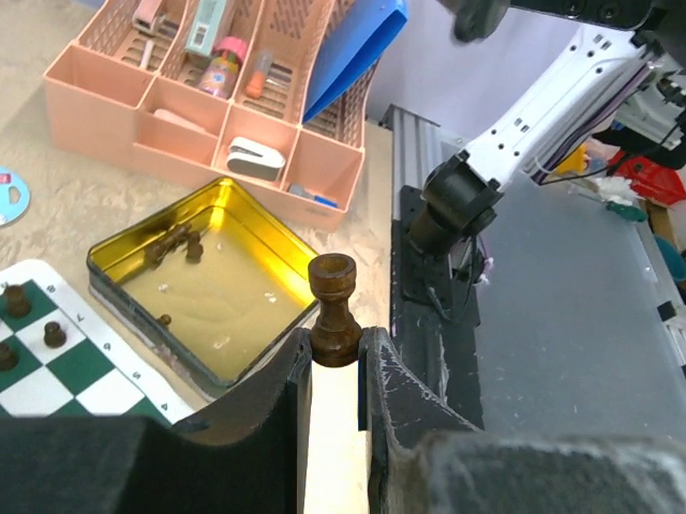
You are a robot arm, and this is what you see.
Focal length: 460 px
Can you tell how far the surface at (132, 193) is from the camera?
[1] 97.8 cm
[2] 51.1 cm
[2]
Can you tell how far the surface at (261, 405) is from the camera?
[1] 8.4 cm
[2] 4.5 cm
[1]
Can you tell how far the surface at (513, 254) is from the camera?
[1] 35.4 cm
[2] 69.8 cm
[2]
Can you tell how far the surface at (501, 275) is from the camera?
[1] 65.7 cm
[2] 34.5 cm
[1]
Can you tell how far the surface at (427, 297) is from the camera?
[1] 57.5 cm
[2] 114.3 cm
[1]
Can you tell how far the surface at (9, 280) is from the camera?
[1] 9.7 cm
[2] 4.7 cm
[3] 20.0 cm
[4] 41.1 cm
[4]
